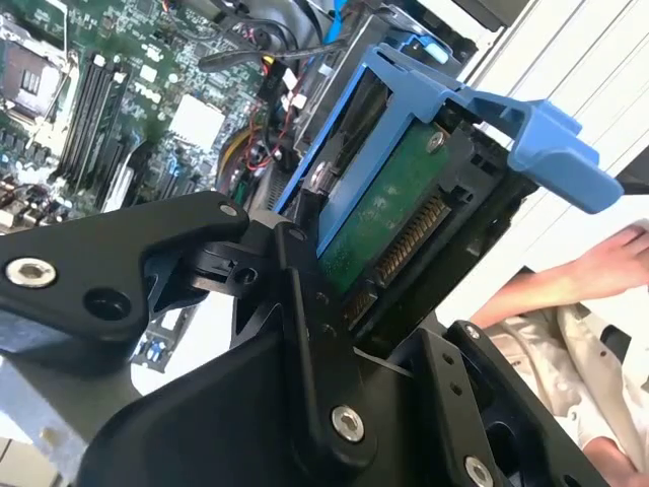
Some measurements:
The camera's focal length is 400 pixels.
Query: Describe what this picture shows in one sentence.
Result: A black robotic gripper is at a drive in a blue carrier, with an open computer's green circuit board to the left and part of a person to the right.
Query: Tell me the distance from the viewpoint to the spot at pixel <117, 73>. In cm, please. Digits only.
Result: 37.5
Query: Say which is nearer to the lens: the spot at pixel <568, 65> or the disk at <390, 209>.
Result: disk at <390, 209>
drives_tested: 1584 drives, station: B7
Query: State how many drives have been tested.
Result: 1584 drives have been tested.
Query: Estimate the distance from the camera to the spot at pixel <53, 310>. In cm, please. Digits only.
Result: 6.0
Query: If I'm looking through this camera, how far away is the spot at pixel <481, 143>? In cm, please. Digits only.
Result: 8.7
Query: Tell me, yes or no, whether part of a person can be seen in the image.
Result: Yes, on the right side.
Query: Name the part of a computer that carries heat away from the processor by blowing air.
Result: The cooling fan.
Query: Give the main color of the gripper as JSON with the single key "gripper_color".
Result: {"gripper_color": "black"}
